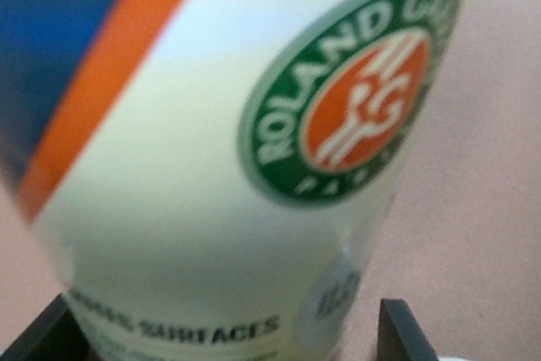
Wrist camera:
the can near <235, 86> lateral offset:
0.7 cm to the right
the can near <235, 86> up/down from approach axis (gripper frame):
7.8 cm up
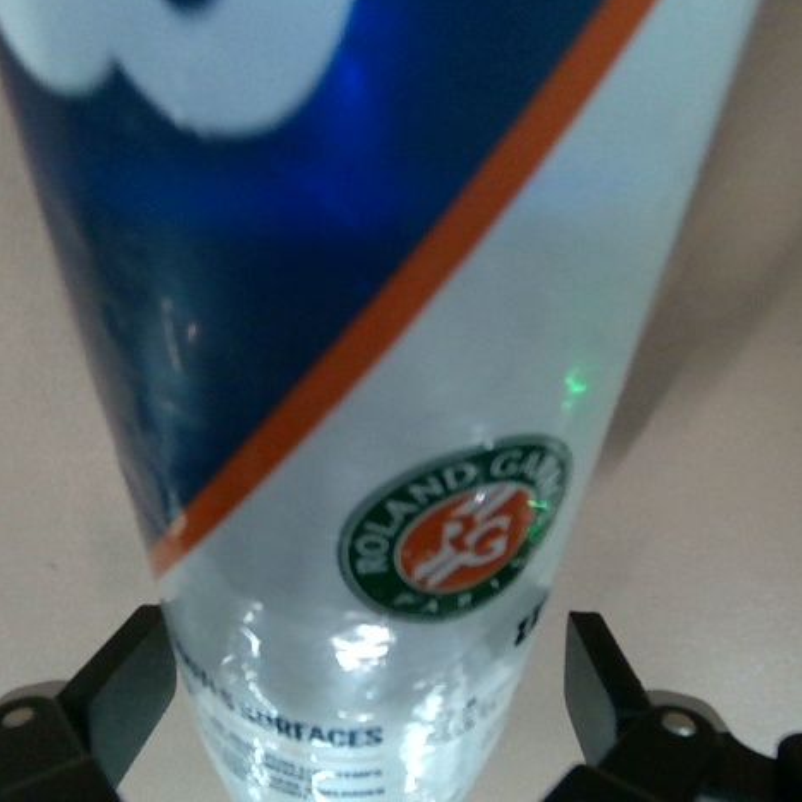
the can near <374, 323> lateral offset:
0.5 cm to the right
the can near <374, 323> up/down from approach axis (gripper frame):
7.9 cm up
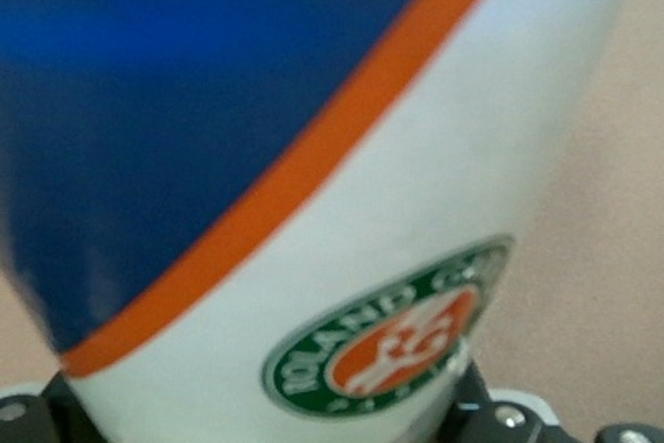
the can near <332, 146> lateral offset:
1.2 cm to the right
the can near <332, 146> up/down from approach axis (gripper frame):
7.0 cm up
